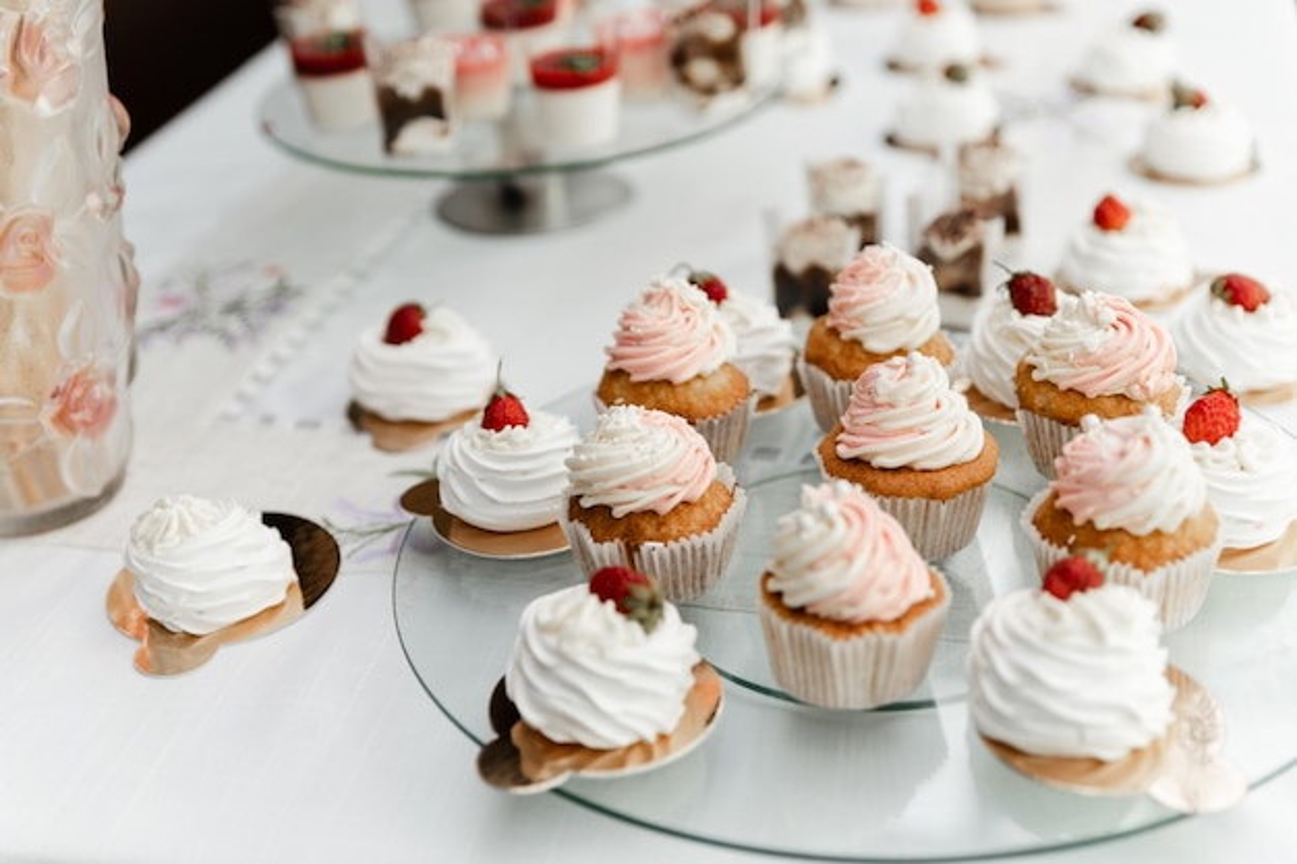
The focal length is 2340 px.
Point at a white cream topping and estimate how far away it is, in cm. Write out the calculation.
Position in the image: (1070, 674)
Edges: (968, 666), (1169, 682)
Span in pixels = sqrt((1169 - 968)^2 + (682 - 666)^2) = 202 px
Real span ≈ 6.7 cm
Depth = focal length * real span / span in pixels = 2340 * 6.7 / 202 = 77.6 cm
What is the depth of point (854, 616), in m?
0.817
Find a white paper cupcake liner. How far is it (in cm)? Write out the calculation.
Position in the image: (1148, 583)
Edges: (1022, 527), (1206, 595)
Span in pixels = sqrt((1206 - 1022)^2 + (595 - 527)^2) = 196 px
Real span ≈ 7.1 cm
Depth = focal length * real span / span in pixels = 2340 * 7.1 / 196 = 84.8 cm
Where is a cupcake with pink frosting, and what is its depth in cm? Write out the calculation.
Position in the image: (848, 603)
Edges: (827, 483), (867, 707)
Span in pixels = sqrt((867 - 827)^2 + (707 - 483)^2) = 228 px
Real span ≈ 8.0 cm
Depth = focal length * real span / span in pixels = 2340 * 8.0 / 228 = 82.1 cm
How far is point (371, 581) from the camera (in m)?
0.965
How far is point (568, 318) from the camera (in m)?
1.213
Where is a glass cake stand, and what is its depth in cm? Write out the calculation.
Position in the image: (508, 156)
Edges: (276, 144), (773, 94)
Span in pixels = sqrt((773 - 276)^2 + (144 - 94)^2) = 500 px
Real span ≈ 27.6 cm
Depth = focal length * real span / span in pixels = 2340 * 27.6 / 500 = 129.2 cm
